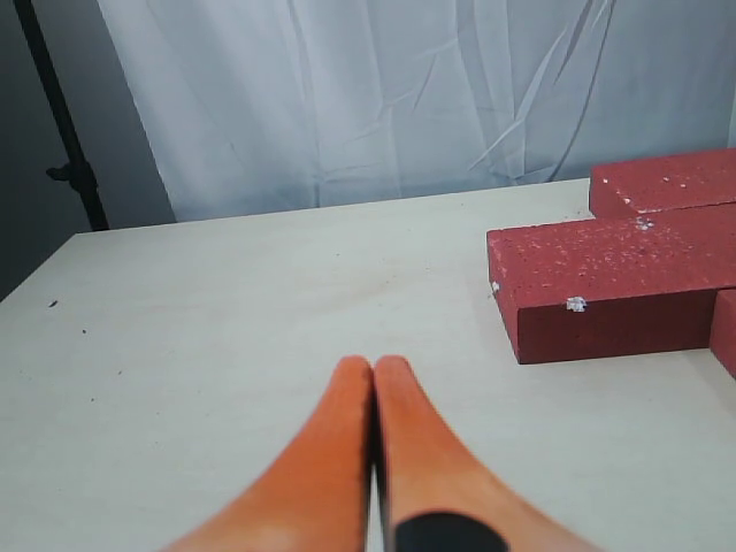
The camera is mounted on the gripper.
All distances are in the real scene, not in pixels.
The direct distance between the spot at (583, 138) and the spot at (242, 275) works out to 435mm.
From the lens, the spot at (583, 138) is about 688mm away.
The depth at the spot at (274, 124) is 692mm.
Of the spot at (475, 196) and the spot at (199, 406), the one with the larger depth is the spot at (475, 196).
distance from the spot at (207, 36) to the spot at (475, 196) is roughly 359mm
